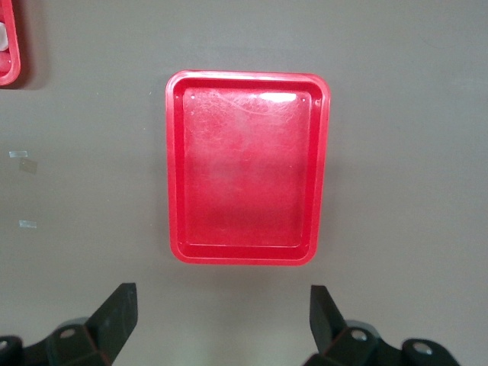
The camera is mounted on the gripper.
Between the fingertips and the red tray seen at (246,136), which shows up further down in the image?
the fingertips
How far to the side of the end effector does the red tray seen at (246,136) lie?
15 millimetres to the right
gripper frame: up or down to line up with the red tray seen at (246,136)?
up
